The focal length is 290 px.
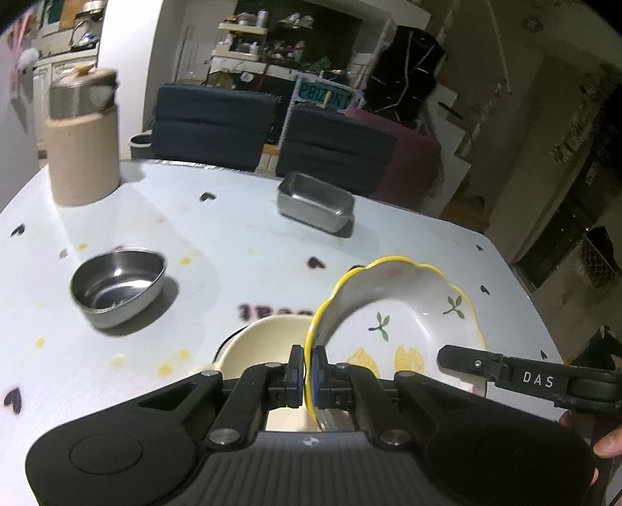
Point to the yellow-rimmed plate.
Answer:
(408, 323)

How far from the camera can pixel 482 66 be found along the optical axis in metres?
1.45

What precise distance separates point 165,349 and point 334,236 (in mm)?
344

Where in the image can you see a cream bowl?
(264, 339)

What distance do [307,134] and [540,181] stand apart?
2393 mm

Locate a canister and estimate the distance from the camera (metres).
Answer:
[84, 144], 0.303 metres

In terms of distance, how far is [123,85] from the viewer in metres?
1.33

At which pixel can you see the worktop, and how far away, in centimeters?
[233, 218], 46.3 centimeters

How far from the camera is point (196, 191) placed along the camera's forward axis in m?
0.48

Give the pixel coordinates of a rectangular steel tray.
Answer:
[317, 206]

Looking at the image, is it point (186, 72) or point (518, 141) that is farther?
point (518, 141)

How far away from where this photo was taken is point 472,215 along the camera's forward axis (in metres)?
2.56

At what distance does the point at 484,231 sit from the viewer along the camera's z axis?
2705mm

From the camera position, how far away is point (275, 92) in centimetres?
169.0

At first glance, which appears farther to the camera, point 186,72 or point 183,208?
point 186,72

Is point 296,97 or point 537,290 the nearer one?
point 296,97

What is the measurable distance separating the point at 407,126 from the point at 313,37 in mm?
973

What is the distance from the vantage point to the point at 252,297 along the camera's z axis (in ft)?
1.20

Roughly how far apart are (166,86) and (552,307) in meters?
2.71

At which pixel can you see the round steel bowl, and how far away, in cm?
(119, 286), 29.7 cm

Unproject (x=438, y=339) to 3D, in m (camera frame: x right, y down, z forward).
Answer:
(0.110, 0.046, 0.230)

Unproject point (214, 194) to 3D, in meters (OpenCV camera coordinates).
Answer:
(-0.175, -0.167, 0.494)

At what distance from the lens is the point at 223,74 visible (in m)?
1.56
